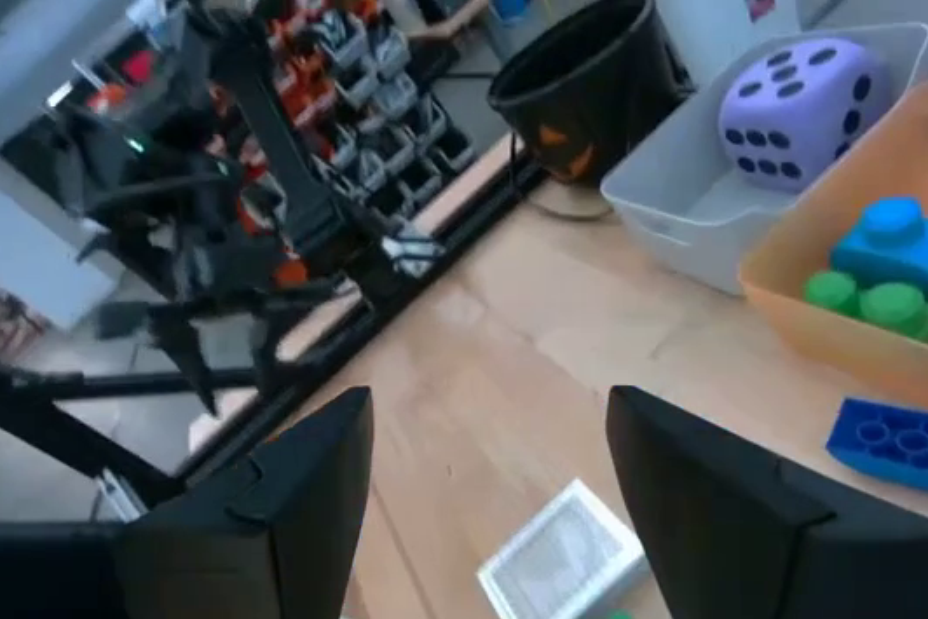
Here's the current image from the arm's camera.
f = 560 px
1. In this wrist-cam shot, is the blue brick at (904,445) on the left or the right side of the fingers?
right
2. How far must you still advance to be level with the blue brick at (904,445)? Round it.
13cm
